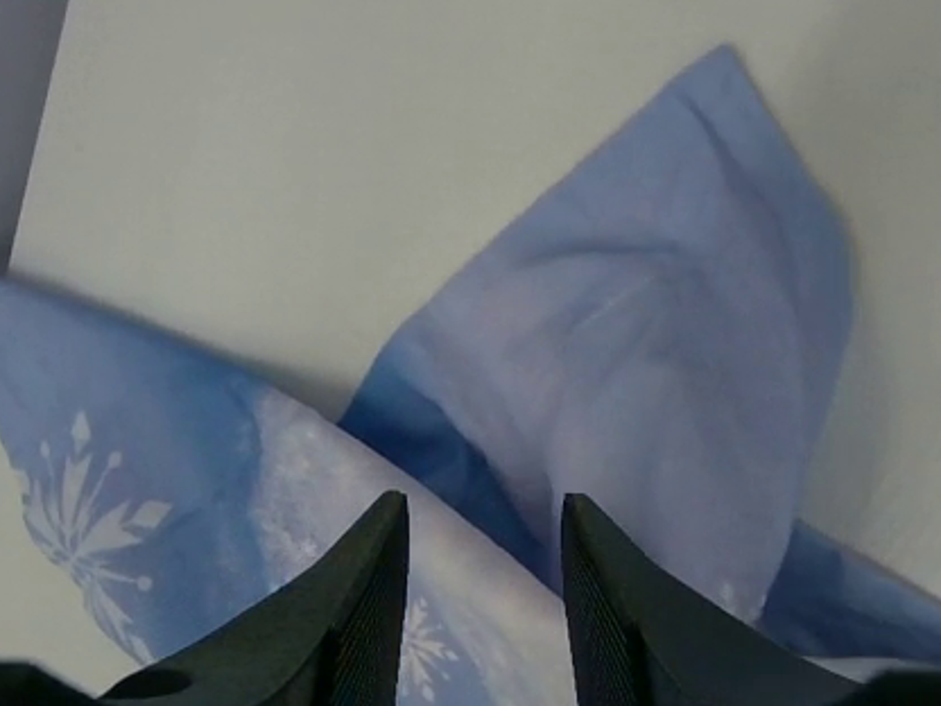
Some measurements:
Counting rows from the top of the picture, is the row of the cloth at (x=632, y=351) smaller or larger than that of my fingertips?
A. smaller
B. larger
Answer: A
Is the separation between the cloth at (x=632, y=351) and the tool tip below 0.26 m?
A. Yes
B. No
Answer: A
